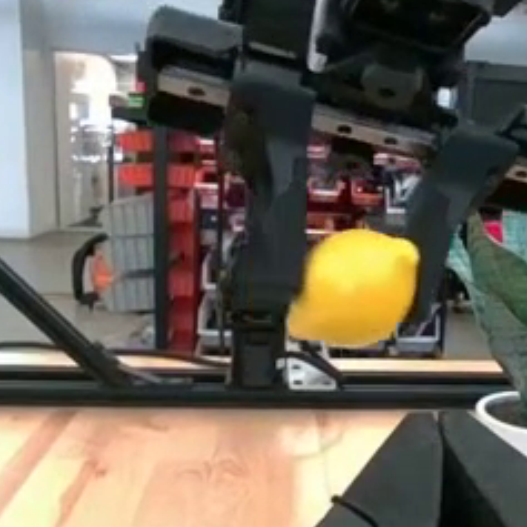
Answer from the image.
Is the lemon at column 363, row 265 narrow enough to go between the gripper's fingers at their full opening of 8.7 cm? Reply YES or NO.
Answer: YES
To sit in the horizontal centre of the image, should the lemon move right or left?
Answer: left
